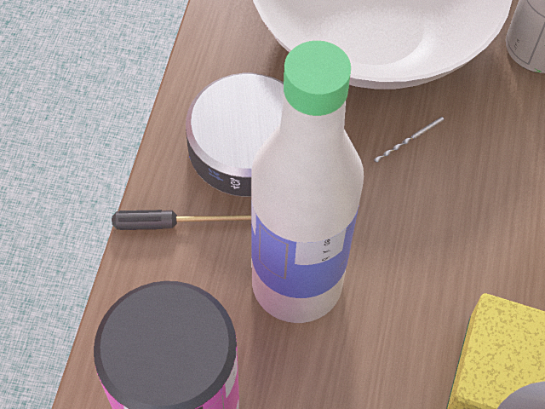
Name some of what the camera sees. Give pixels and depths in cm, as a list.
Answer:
- screwdriver (161, 219): 64.0 cm

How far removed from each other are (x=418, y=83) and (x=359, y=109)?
0.060 metres

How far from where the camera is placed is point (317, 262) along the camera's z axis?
0.541m

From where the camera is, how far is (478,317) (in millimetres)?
582

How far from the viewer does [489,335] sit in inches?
22.67

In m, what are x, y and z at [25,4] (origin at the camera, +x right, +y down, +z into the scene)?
(-0.503, -0.406, 1.954)

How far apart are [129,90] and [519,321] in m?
1.375

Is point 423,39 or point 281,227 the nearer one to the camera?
point 281,227

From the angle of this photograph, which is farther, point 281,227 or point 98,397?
point 98,397

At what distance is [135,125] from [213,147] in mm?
1201

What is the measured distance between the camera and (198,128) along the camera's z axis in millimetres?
648

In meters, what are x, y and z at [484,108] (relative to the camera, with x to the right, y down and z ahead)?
(0.155, -0.070, 0.702)

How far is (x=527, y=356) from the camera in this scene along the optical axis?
0.570 m

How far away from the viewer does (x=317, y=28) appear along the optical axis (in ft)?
2.394

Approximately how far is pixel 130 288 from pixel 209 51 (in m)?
0.200

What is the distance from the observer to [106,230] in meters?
1.708

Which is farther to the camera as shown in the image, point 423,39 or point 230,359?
point 423,39

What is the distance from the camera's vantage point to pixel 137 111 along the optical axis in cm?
183.2
